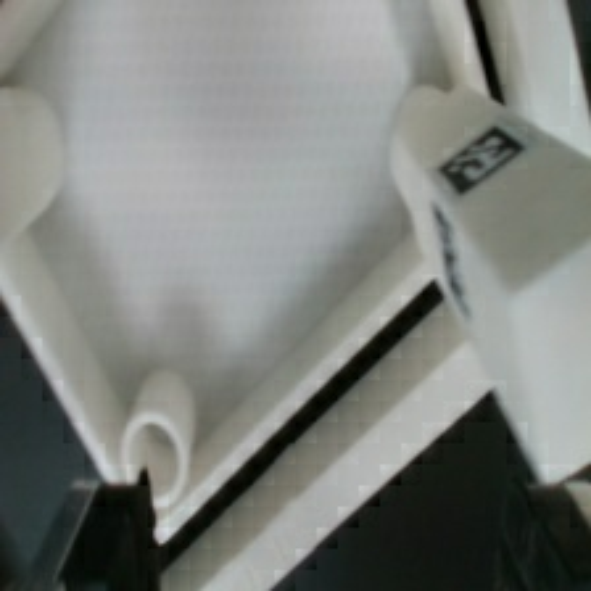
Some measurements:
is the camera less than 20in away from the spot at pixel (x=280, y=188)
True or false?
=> true
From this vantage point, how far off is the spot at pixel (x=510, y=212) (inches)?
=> 4.2in
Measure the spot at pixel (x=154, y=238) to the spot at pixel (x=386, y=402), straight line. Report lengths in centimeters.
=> 13.0cm
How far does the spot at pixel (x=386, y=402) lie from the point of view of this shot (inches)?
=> 8.5in
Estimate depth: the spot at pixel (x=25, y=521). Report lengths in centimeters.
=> 25.5cm
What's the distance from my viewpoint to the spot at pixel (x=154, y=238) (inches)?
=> 8.6in
